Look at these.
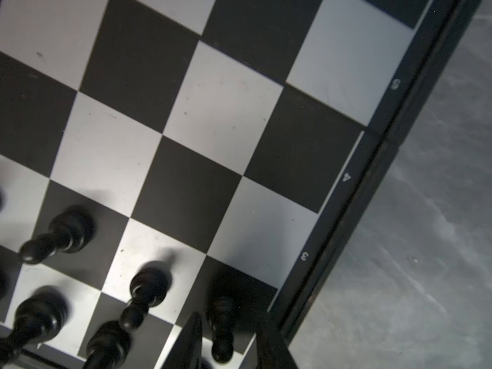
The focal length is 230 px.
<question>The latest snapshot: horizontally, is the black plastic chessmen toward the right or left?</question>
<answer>left</answer>
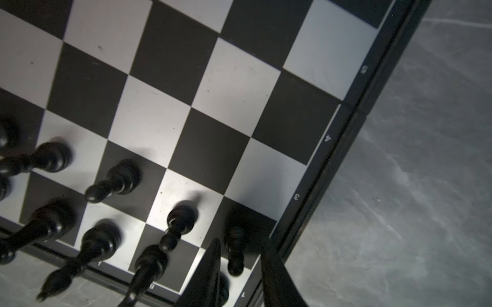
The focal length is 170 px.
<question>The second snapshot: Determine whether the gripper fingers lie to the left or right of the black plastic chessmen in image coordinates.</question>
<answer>right</answer>
